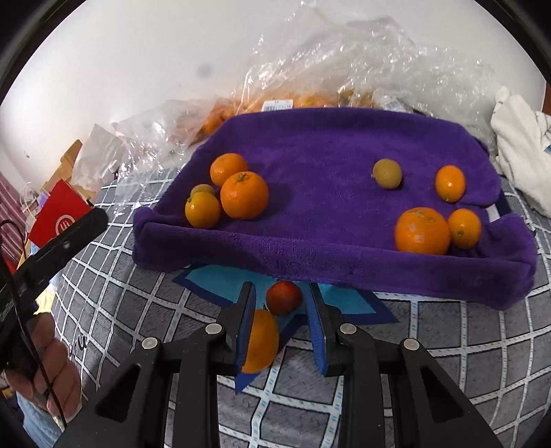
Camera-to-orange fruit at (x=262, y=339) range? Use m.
0.110
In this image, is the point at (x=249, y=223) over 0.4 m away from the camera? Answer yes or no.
no
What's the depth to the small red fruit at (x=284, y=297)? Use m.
0.125
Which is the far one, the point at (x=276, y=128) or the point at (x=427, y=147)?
point at (x=276, y=128)
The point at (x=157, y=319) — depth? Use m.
0.148
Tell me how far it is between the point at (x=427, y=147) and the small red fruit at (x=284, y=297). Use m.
0.236
